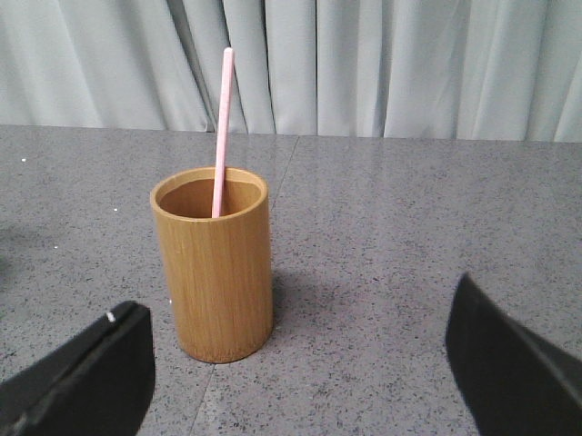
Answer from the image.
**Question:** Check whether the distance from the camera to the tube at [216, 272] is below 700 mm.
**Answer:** Yep

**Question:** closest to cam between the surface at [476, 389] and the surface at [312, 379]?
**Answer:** The surface at [476, 389]

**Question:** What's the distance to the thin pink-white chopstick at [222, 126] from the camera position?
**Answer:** About 324 mm

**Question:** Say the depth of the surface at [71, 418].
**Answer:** About 79 mm

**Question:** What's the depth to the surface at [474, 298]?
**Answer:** About 107 mm

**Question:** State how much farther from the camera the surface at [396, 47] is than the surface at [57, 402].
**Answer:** About 579 mm

